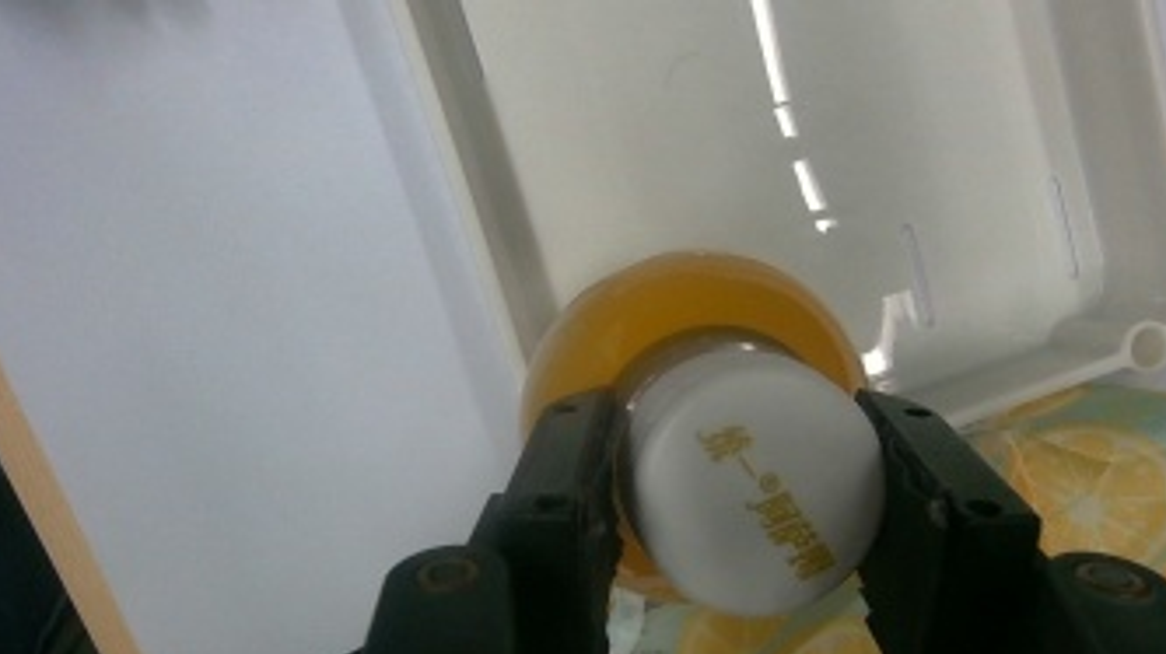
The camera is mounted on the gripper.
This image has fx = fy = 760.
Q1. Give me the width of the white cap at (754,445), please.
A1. It measures about 30mm.

